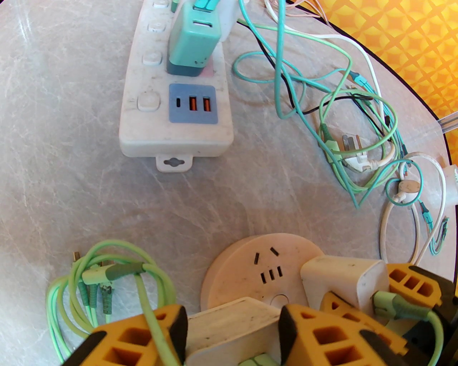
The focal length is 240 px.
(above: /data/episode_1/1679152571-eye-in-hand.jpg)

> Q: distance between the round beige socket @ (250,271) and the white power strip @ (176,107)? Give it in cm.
roughly 11.8 cm
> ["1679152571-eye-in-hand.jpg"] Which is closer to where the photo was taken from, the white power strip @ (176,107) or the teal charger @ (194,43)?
the teal charger
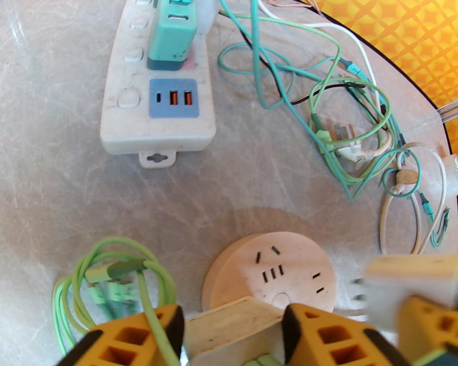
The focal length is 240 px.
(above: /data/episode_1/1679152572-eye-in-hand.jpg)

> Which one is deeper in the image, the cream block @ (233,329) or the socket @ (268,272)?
the socket
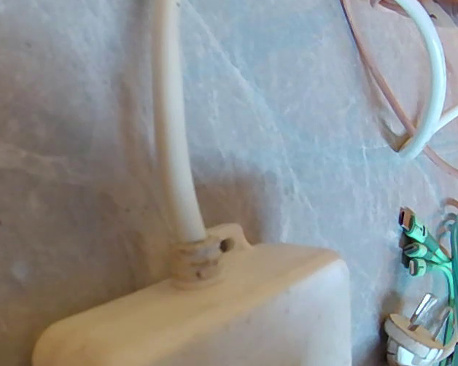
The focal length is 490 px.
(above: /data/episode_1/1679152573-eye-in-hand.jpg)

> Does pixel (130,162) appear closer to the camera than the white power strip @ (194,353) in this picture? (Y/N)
N
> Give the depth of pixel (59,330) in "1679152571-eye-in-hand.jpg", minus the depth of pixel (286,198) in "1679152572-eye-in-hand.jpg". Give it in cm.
-8.1 cm
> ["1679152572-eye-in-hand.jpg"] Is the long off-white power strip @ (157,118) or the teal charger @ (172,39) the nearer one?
the teal charger
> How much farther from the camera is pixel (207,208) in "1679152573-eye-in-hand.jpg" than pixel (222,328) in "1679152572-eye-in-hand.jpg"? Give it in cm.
3.1 cm
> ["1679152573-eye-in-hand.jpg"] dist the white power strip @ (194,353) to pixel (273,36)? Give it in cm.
roughly 10.9 cm
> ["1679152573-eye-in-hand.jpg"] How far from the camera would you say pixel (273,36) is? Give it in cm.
roughly 15.7 cm
